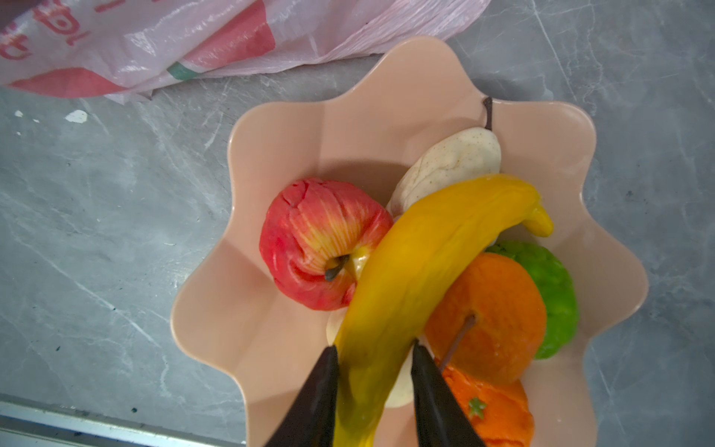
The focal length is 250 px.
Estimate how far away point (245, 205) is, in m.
0.135
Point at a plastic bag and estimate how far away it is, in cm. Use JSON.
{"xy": [78, 48], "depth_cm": 11.3}
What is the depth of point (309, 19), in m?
0.122
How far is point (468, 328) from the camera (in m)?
0.102
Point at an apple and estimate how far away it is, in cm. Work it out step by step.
Position in the image: (326, 225)
Opposite edges: (287, 295), (348, 182)
Apparent span = √((348 - 287)² + (295 - 182)²) = 128 px
Real span ≈ 5.8 cm
Depth = focal length × real span / apparent span = 250 × 5.8 / 128 = 11.3 cm
